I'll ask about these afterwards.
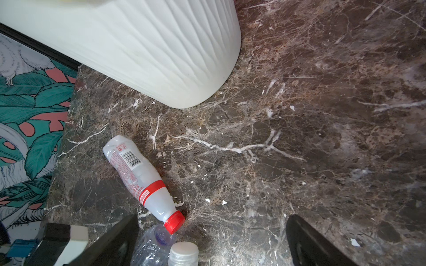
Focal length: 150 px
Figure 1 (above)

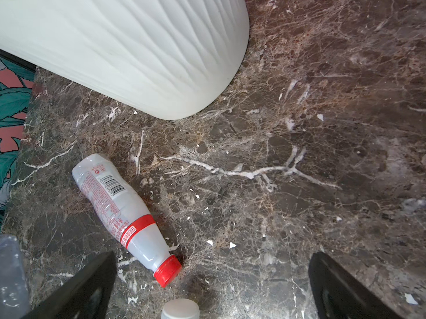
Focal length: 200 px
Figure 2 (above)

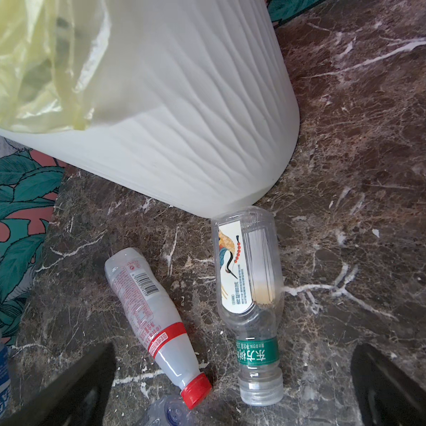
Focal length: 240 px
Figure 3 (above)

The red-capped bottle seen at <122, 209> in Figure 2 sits 24.3 cm from the camera.
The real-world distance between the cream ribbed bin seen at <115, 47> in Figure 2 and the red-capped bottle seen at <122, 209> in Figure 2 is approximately 17.4 cm.
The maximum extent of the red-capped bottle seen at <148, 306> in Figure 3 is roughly 20.1 cm.
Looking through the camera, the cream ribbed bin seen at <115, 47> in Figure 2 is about 15.4 cm away.
